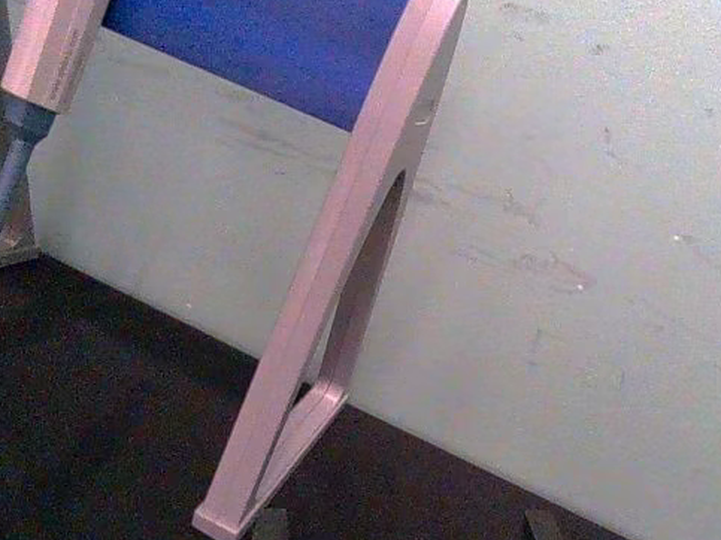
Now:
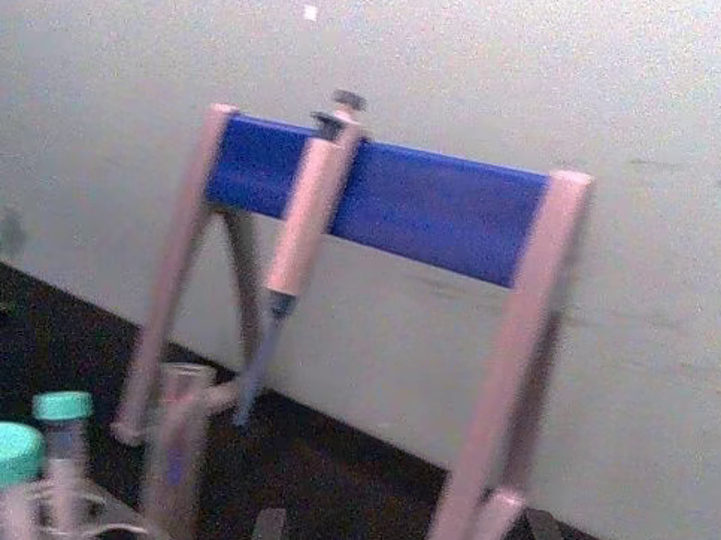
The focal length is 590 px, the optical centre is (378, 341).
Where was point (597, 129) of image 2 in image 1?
out of view
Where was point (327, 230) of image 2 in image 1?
[100, 19]
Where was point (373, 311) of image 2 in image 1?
[178, 161]
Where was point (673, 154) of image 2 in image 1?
[554, 2]
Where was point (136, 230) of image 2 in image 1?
out of view
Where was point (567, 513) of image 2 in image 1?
[388, 412]
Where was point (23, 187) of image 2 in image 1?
out of view
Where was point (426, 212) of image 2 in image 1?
[245, 11]
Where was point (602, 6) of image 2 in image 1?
out of view
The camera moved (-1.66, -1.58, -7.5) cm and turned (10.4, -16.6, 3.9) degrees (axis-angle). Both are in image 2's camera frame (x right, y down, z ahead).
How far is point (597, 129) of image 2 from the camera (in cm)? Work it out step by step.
In image 1: out of view, so can't triangulate
Depth ≈ 41.6 cm
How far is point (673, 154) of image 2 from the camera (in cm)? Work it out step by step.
In image 1: (554, 2)
Lens distortion: small
Without the rotation = (554, 2) rotated by (-10.4, 16.6, -3.9) degrees = (715, 83)
Disparity in y = 83 - 154 = -71 px
Pixels from centre = 83 - 341 = -258 px
Depth = (focal length × move down - pixels from centre × move ahead) / disparity = (590 × (-1.58) - (-258) × (-7.5)) / (-71) = (-932.2 - 1935) / (-71) = -2867.2 / (-71) = 40.4 cm
